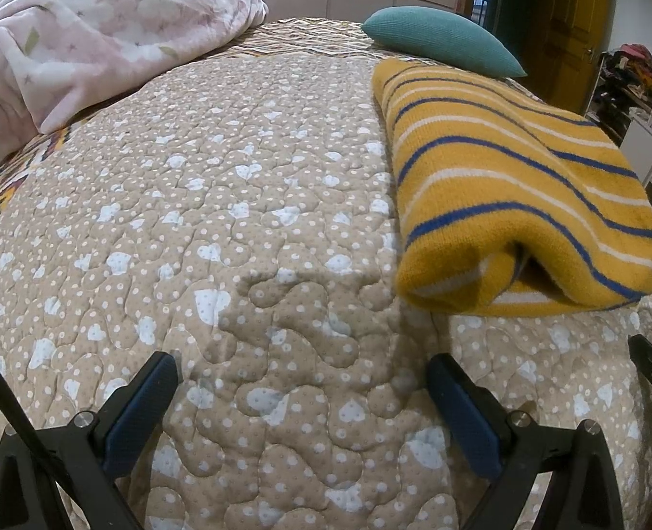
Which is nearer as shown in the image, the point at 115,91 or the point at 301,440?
the point at 301,440

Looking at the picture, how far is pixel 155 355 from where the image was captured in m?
0.09

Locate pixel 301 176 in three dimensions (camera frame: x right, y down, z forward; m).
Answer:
(-0.015, -0.055, 0.178)

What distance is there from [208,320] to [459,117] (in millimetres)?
145

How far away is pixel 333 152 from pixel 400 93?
65 millimetres

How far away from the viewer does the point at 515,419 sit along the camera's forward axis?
0.205ft

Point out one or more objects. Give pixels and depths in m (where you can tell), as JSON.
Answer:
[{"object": "pink blanket", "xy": [42, 56]}, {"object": "teal pillow", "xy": [442, 42], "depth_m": 0.514}]

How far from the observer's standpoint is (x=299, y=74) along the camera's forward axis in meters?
0.34

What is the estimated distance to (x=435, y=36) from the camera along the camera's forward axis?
51.0 centimetres

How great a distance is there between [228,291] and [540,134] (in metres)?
0.19

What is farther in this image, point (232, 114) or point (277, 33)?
point (277, 33)

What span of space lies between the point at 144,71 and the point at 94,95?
0.10 meters

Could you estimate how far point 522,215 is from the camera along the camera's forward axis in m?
0.08

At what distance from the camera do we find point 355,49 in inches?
20.94

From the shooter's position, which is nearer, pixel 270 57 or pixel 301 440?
pixel 301 440

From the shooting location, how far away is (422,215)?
98 mm

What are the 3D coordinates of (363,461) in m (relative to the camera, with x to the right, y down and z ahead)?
(0.014, 0.066, 0.084)

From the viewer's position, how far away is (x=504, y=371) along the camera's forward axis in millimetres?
106
